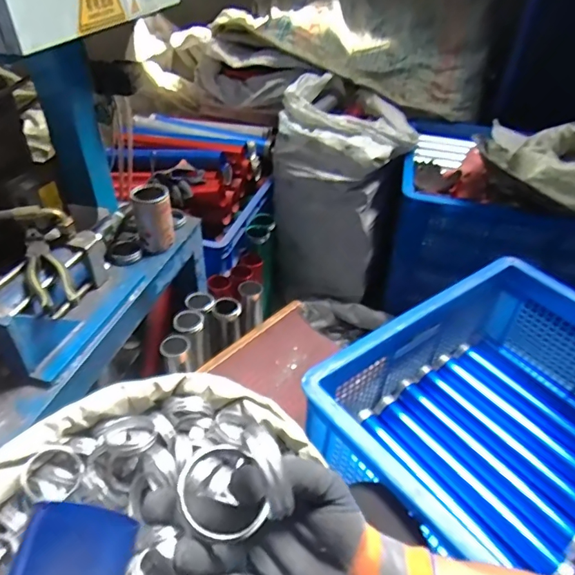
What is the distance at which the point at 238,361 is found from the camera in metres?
0.905

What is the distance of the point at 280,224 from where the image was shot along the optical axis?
51.87 inches

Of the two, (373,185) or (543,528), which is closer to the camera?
(543,528)

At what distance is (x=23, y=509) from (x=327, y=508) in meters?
0.355

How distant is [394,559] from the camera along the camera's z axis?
343 mm

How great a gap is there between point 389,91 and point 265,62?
0.382 meters

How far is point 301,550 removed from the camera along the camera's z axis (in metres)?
0.318

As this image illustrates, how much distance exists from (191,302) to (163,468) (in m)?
0.529

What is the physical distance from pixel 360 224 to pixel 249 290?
40.5 centimetres

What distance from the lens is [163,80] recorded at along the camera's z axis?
1.593 meters

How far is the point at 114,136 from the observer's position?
40.03 inches

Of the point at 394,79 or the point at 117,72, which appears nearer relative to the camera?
the point at 117,72

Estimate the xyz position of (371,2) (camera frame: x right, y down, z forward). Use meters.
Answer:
(0.267, -0.905, 1.452)

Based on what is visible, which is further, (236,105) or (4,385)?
(236,105)

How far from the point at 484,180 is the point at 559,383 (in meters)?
0.503

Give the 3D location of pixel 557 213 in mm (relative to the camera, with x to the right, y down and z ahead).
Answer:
(545, -150, 923)

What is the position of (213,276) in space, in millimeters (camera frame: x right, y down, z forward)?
(-168, -26, 1041)

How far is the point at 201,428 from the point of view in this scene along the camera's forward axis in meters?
0.536

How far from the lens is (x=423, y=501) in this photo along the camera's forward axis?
529 mm

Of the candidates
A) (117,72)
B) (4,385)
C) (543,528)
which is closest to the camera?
(4,385)

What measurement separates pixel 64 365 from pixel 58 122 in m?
0.401

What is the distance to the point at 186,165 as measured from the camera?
3.502 feet

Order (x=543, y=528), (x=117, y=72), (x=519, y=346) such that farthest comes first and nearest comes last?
1. (x=519, y=346)
2. (x=117, y=72)
3. (x=543, y=528)
